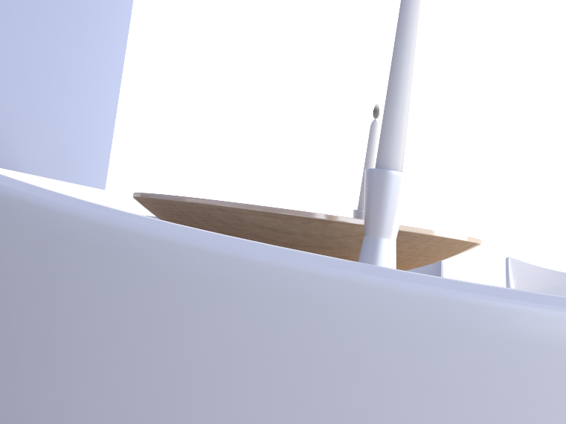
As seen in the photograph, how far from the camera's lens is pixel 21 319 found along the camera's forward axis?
7.3 inches

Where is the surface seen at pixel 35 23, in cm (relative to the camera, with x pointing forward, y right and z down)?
(262, -99, -76)

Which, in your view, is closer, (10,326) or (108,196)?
(10,326)

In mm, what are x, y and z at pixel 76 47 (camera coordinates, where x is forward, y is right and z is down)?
(3032, -954, -760)

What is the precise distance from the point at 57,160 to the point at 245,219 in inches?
97.2

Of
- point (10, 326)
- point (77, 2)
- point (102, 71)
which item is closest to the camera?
point (10, 326)

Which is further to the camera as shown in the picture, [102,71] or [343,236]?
[102,71]

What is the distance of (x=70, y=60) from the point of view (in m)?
2.98

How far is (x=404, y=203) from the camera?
0.57m

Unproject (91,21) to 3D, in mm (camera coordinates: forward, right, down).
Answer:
(3143, -922, -917)

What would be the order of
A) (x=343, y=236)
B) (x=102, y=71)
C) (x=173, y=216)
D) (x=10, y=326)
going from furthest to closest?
1. (x=102, y=71)
2. (x=173, y=216)
3. (x=343, y=236)
4. (x=10, y=326)

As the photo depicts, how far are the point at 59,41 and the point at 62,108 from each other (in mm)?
301

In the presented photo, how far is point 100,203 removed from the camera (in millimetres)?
2350

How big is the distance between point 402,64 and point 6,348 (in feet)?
1.50

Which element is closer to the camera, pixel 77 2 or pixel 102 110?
pixel 77 2

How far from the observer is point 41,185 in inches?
74.0

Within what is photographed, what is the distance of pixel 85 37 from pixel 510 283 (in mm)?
2335

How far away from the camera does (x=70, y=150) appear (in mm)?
3113

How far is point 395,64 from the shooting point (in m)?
0.57

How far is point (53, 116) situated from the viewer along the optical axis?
290 cm

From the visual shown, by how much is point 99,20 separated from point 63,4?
40cm

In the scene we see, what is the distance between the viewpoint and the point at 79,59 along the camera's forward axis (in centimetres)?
308

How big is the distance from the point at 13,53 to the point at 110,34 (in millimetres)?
976
